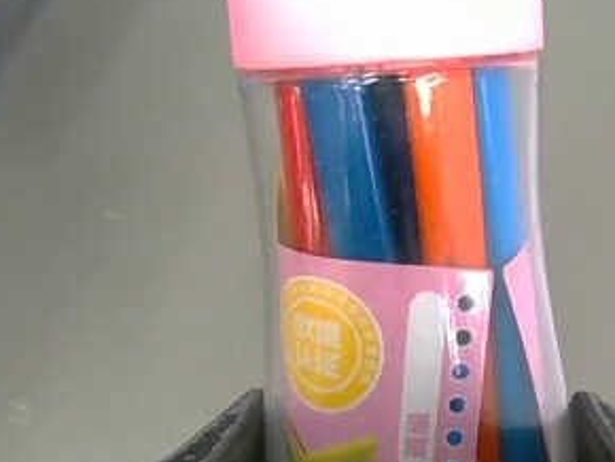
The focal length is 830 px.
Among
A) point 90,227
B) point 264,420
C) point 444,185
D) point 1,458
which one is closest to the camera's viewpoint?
point 444,185

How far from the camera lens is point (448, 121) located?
10.2 cm

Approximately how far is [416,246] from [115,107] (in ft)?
0.934

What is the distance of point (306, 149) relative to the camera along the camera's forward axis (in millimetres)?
107

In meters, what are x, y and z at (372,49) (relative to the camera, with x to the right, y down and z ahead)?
(0.008, -0.021, 0.099)

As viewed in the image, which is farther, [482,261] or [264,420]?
[264,420]

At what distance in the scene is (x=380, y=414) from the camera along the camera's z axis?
0.357 ft

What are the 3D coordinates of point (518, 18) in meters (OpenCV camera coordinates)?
(0.026, -0.027, 0.103)

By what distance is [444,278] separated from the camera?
10.6cm

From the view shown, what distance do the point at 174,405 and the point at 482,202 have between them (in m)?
0.274

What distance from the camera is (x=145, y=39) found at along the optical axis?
0.378m

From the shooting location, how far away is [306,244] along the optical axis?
0.361 ft

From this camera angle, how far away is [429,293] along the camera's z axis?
0.106 metres

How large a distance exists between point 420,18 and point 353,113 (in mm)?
14

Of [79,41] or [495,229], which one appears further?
[79,41]

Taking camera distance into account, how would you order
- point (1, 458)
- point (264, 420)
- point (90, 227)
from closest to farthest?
point (264, 420) < point (1, 458) < point (90, 227)

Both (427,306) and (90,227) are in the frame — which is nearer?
(427,306)

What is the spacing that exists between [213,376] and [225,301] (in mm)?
32

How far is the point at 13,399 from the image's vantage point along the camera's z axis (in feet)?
1.115

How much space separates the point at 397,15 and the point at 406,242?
2.7cm

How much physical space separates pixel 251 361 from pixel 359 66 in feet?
0.928

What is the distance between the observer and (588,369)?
42.6 cm

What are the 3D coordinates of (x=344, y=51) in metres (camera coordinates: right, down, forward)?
(0.005, -0.021, 0.100)
